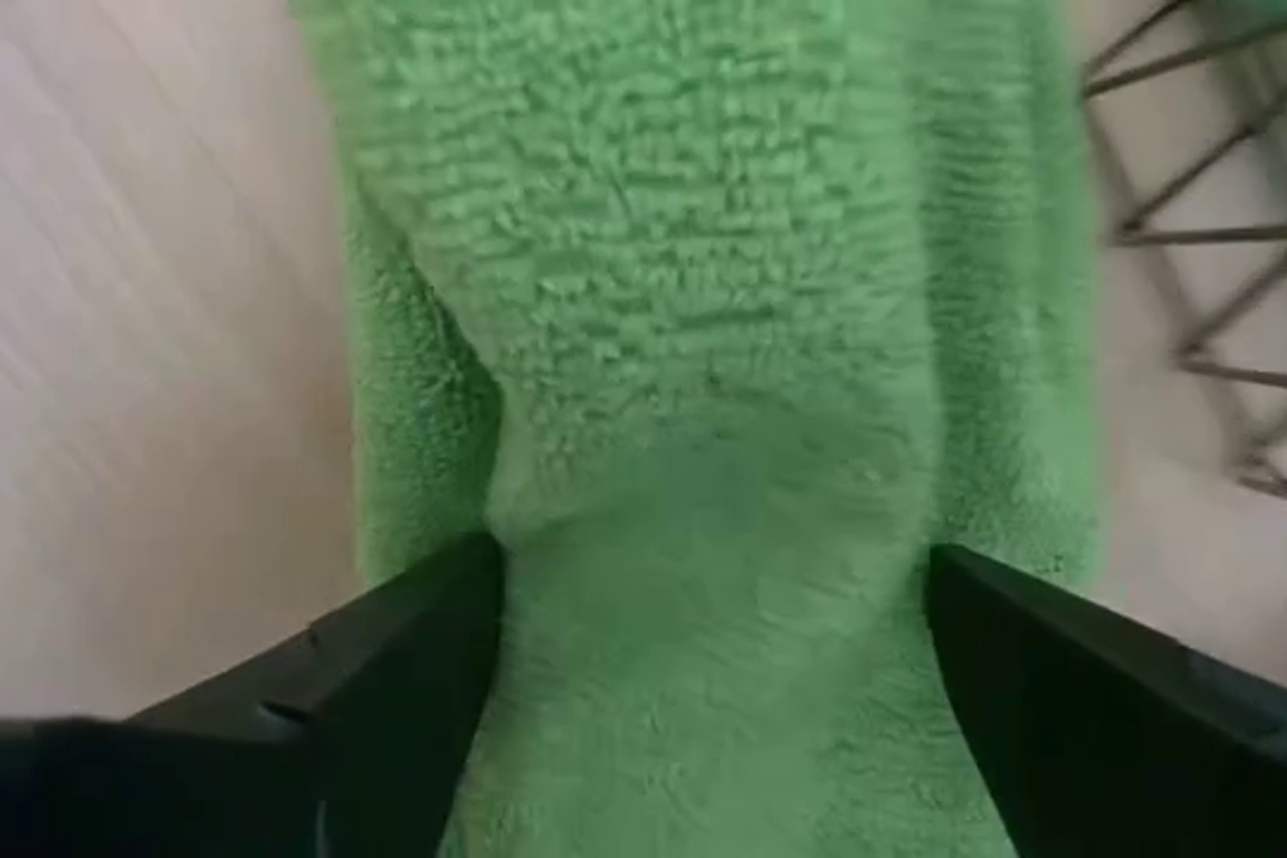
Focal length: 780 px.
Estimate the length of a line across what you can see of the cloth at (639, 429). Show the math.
Actual size ≈ 11.0 cm
Opposite edges: (356, 429), (1095, 429)
Size in pixels = 1095 − 356 = 739 px
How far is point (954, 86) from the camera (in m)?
0.103
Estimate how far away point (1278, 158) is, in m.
0.138
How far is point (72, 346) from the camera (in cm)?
10.1
